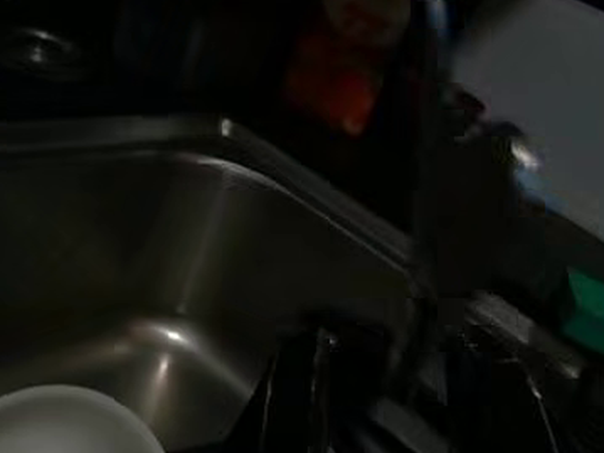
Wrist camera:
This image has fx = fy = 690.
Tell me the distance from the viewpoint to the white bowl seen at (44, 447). ~42.3 cm
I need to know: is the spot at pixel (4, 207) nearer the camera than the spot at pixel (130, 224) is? Yes
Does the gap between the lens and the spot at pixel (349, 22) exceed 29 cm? Yes
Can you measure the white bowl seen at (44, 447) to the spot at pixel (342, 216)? ~27.6 cm
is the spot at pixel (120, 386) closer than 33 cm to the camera No
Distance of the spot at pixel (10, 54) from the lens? ~47.9 cm
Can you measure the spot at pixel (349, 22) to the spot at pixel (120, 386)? ~36.0 cm
